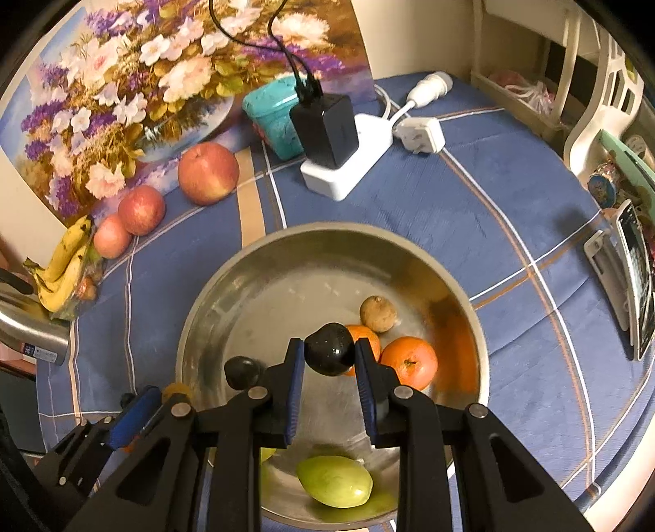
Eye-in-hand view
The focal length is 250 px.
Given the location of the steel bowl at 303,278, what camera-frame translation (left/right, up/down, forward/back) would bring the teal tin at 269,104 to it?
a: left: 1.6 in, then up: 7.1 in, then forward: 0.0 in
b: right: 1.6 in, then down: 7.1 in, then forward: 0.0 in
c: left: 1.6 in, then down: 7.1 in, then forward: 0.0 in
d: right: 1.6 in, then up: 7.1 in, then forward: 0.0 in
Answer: b
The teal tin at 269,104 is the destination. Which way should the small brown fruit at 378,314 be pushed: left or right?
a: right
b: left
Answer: b
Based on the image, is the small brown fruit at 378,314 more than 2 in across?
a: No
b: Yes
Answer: a
